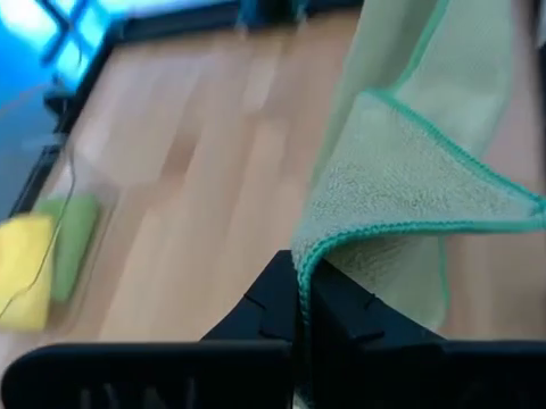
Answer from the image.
How far is point (234,278) from where the picture was taken? I need it in mm. -> about 435 millimeters
How far is point (378,312) from where the picture was taken? I need it in mm. -> about 70 millimeters
How far is point (42,322) from where the picture was taken? I need it in mm. -> about 448 millimeters
How far is point (257,193) from where the picture was taken? I need it in mm. -> about 483 millimeters
How far is point (237,326) from where the picture was taken? I need it in mm. -> about 62 millimeters
How far is point (258,113) from where the picture was taken? I need it in mm. -> about 550 millimeters
Report the point-to-point distance between point (234,278) and point (258,113). I need it in mm. -> about 254 millimeters
